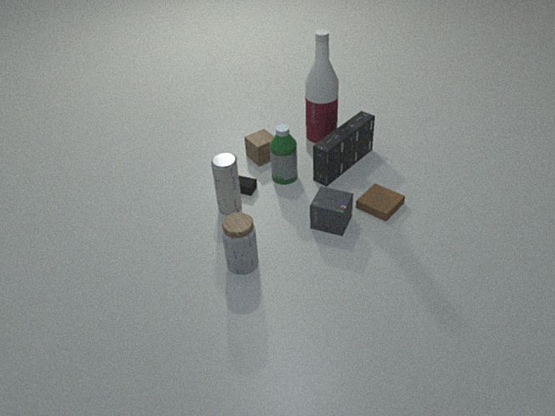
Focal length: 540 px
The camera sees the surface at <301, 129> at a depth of 142.8 centimeters.
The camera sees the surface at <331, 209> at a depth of 108.2 centimeters.
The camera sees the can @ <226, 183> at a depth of 111.7 centimeters.
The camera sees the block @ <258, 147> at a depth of 127.4 centimeters.
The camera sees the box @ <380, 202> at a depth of 115.5 centimeters.
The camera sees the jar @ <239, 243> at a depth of 98.4 centimeters.
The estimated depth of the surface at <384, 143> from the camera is 136.0 centimeters.
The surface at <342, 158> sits 123.9 centimeters from the camera.
